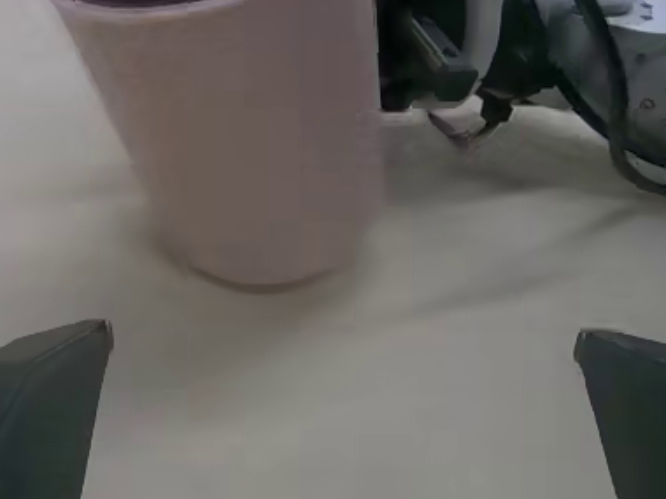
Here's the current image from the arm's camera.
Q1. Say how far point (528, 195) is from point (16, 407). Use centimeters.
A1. 27.6 cm

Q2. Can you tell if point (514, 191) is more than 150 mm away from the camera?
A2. yep

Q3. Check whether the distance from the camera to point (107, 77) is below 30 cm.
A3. yep

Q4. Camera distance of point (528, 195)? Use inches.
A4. 12.3 in

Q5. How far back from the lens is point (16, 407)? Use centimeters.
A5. 6.6 cm

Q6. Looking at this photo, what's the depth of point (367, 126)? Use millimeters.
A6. 219 mm

